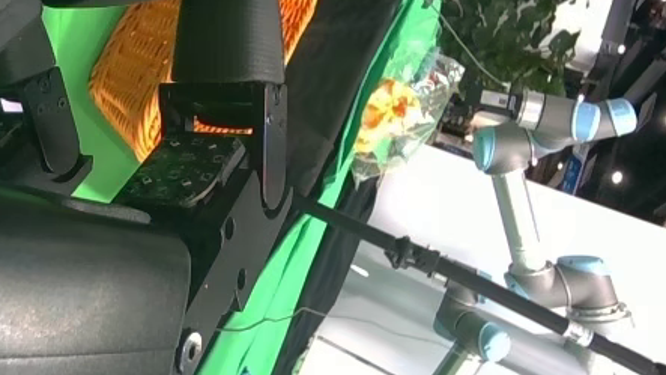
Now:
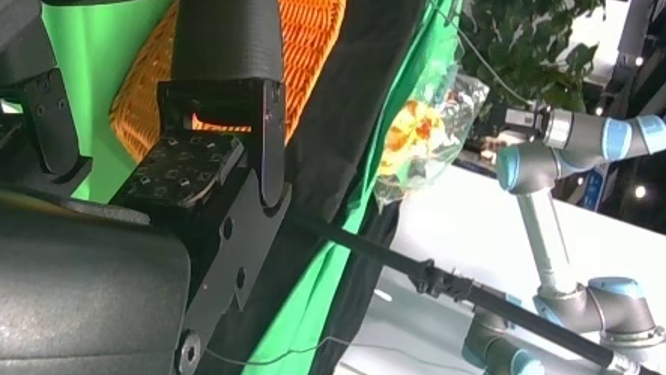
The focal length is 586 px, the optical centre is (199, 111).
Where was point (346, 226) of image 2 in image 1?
[322, 200]
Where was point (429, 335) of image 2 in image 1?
[403, 309]
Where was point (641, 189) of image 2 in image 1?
[618, 174]
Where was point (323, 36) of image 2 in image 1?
[299, 13]
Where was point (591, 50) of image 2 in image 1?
[573, 37]
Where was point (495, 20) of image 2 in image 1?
[480, 5]
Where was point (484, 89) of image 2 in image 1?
[460, 69]
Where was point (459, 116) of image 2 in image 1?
[434, 95]
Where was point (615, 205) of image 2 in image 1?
[592, 189]
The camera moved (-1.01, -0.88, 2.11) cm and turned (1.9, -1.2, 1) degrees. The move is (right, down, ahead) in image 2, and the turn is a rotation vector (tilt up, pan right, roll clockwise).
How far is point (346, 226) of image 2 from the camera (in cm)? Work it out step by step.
In image 1: (322, 200)
Lens distortion: small
With the camera's turn undone = (322, 200) rotated by (-1.9, 1.2, -1) degrees = (337, 218)
Parallax in x = 337 - 346 = -9 px, too small to triangulate
Estimated depth ≈ 97.1 cm
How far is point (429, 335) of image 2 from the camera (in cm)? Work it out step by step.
In image 1: (403, 309)
Lens distortion: small
With the camera's turn undone = (403, 309) rotated by (-1.9, 1.2, -1) degrees = (423, 329)
Parallax in x = 423 - 429 = -6 px, too small to triangulate
Estimated depth ≈ 156.1 cm
